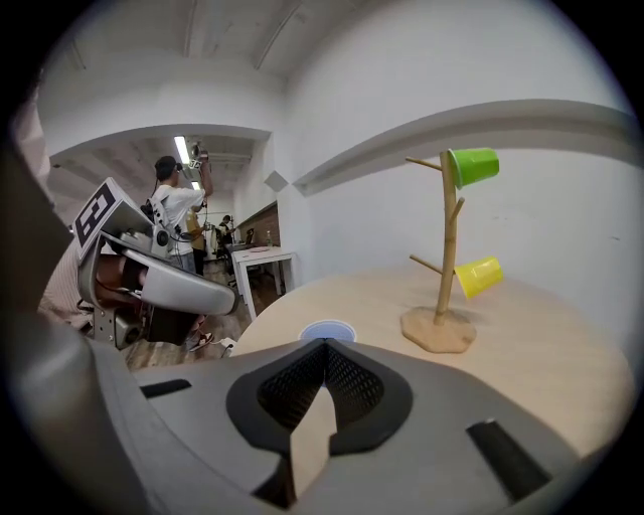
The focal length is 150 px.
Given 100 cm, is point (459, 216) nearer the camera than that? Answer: Yes.
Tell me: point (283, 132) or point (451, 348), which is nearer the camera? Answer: Point (451, 348).
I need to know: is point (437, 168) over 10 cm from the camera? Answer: Yes.
